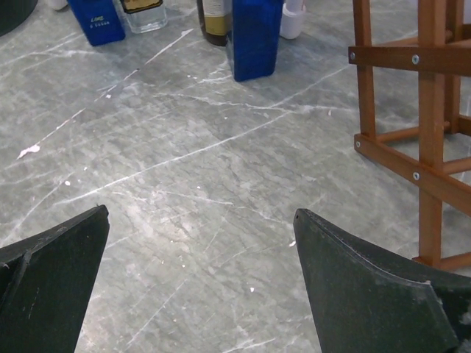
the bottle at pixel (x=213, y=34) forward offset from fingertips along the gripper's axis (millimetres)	384
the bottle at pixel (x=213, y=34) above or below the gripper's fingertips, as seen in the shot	above
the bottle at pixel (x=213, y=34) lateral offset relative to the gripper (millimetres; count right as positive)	7
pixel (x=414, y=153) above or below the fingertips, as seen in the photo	above
